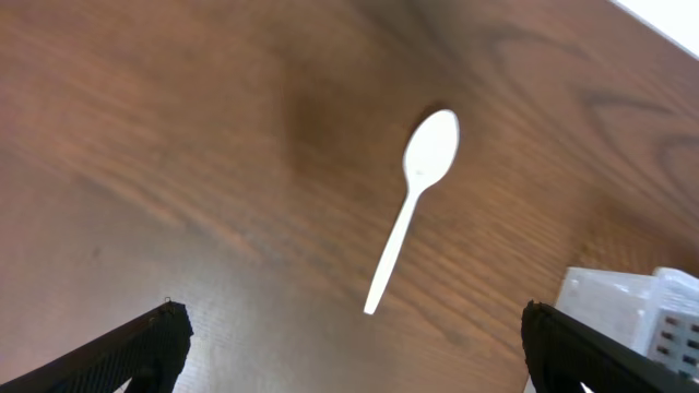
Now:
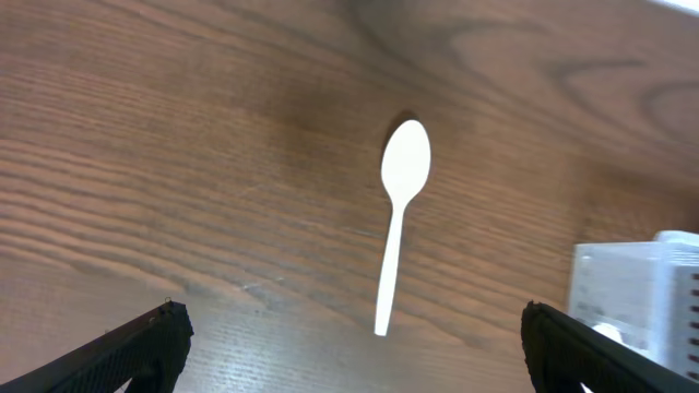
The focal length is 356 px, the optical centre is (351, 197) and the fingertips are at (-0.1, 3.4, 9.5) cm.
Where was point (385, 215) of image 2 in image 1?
[399, 198]
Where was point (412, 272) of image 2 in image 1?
[412, 259]
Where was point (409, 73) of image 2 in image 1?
[452, 66]
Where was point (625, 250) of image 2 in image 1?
[617, 280]
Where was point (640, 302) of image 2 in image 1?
[623, 331]
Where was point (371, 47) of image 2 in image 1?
[422, 31]
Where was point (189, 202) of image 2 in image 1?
[207, 140]
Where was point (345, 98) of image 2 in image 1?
[385, 75]
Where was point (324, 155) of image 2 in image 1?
[352, 126]
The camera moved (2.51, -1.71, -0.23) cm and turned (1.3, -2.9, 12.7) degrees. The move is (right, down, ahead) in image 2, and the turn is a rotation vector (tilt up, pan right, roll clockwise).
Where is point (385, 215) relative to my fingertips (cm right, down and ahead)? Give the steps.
Match in image 1: (399, 198)
Lens distortion: small
With the camera's turn undone = (399, 198) rotated by (-1.3, 2.9, -12.7) degrees = (417, 193)
Parallax in x = 417 - 385 = 32 px
Pixels from centre = 417 - 351 = 66 px
Depth = (focal length · move right - pixels from centre · move ahead) / parallax = (356 · 2.51 - 66 · (-0.23)) / 32 = (893.56 - (-15.18)) / 32 = 908.74 / 32 = 28.4 cm
Right of the camera = (x - centre x) · depth / focal length = (385 - 351) · 28.4 / 356 = 2.7 cm
Down from the camera = (y - centre y) · depth / focal length = (215 - 197) · 28.4 / 356 = 1.4 cm
From the fingertips = (right, down, depth) - fingertips = (2.7, 1.4, 28.4) - (-0.1, 3.4, 9.5) = (2.8, -2.0, 18.9) cm
If I closed now, would that point be between the fingertips? no
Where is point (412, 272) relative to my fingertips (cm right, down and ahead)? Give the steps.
Match in image 1: (412, 259)
Lens distortion: small
With the camera's turn undone = (412, 259) rotated by (-1.3, 2.9, -12.7) degrees = (444, 251)
Parallax in x = 444 - 412 = 32 px
Pixels from centre = 444 - 351 = 93 px
Depth = (focal length · move right - pixels from centre · move ahead) / parallax = (356 · 2.51 - 93 · (-0.23)) / 32 = (893.56 - (-21.39)) / 32 = 914.95 / 32 = 28.6 cm
Right of the camera = (x - centre x) · depth / focal length = (412 - 351) · 28.6 / 356 = 4.9 cm
Down from the camera = (y - centre y) · depth / focal length = (272 - 197) · 28.6 / 356 = 6.0 cm
From the fingertips = (right, down, depth) - fingertips = (4.9, 6.0, 28.6) - (-0.1, 3.4, 9.5) = (5.0, 2.6, 19.1) cm
If I closed now, would that point be between the fingertips? no
